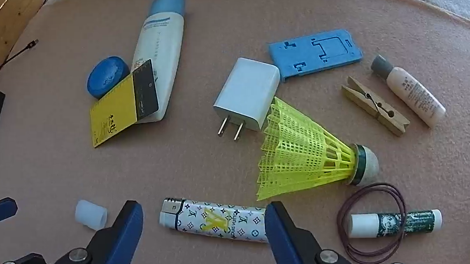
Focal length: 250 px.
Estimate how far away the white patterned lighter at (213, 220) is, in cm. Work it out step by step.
True span ~ 2.2 cm
Opposite edges: (212, 236), (216, 204)
Apparent span = sqrt((216 - 212)**2 + (236 - 204)**2) = 32 px
Distance = focal length * true span / apparent span = 250 * 2.2 / 32 = 17.2 cm
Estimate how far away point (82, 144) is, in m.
0.24
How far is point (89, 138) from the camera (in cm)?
24.4
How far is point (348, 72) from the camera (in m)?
0.18
